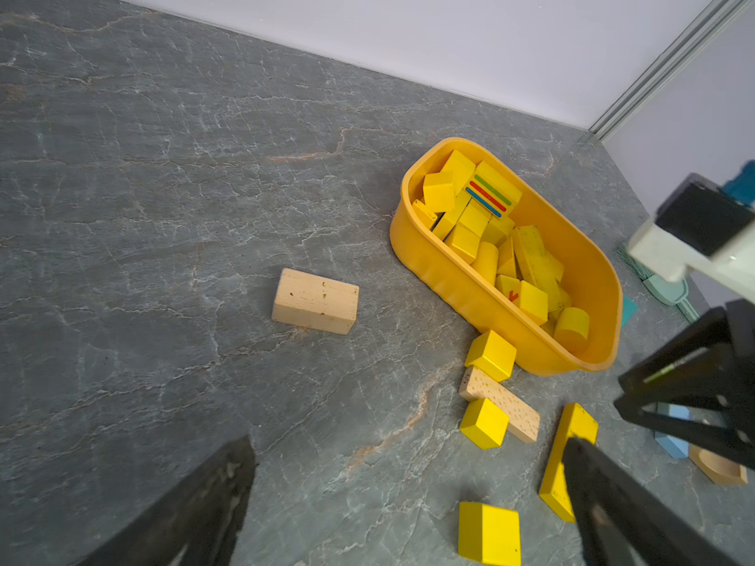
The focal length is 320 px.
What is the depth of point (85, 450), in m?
0.175
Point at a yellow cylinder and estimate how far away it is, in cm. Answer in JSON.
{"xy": [487, 252], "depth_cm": 33.9}
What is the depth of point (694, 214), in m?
0.155
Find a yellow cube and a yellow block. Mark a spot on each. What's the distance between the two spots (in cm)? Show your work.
Yellow cube: at (490, 354), depth ≈ 27.4 cm
Yellow block: at (487, 525), depth ≈ 21.0 cm
Gap across the image ≈ 9.4 cm
Depth gap = 27.4 - 21.0 = 6.4 cm
Straight-line distance = sqrt(gap across the image^2 + depth gap^2) = sqrt(9.4^2 + 6.4^2) = 11.4 cm
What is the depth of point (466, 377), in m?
0.278
